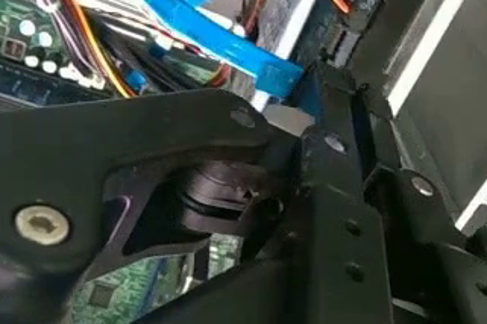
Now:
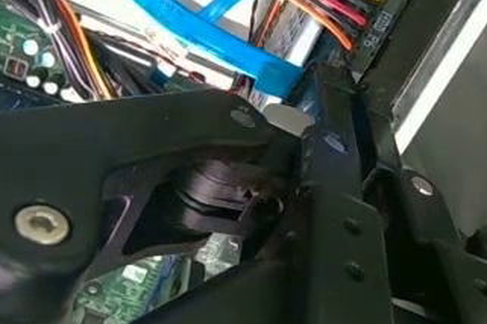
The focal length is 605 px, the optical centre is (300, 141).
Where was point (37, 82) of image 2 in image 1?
[35, 62]
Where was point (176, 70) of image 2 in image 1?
[173, 42]
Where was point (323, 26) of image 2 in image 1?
out of view
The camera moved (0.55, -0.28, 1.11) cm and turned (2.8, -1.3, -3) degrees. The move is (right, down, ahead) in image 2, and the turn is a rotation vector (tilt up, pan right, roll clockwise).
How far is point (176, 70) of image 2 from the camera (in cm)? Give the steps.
Same point in image 1: (173, 42)
Lens distortion: small
Without the rotation = (173, 42) rotated by (-2.8, 1.3, 3) degrees = (193, 66)
Disparity in x = 193 − 176 = 17 px
Pixels from centre = 193 − 300 = -107 px
Depth = (focal length × move right − pixels from centre × move ahead) / disparity = (605 × 0.55 − (-107) × 1.11) / 17 = (332.75 − (-118.77)) / 17 = 451.52 / 17 = 26.6 cm
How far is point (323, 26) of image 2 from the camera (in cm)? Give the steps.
Same point in image 1: out of view, so can't triangulate
Estimated depth ≈ 16.8 cm
